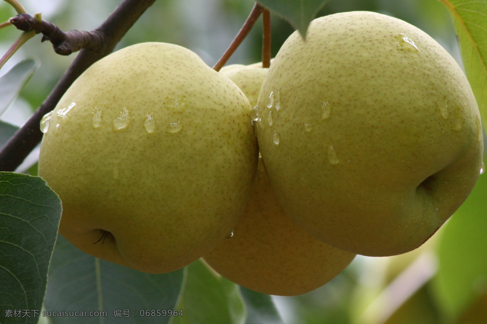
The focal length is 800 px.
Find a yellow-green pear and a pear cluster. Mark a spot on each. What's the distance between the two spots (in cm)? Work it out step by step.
Yellow-green pear: at (368, 132), depth ≈ 24.7 cm
Pear cluster: at (265, 154), depth ≈ 26.9 cm
Gap in the image plane ≈ 3.3 cm
Depth gap = 26.9 - 24.7 = 2.2 cm
Total distance = sqrt(gap in the image plane^2 + depth gap^2) = sqrt(3.3^2 + 2.2^2) = 4.0 cm
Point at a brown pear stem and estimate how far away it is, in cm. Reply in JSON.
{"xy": [239, 36], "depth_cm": 31.5}
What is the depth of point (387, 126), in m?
0.247
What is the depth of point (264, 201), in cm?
29.5
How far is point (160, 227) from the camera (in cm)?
25.9
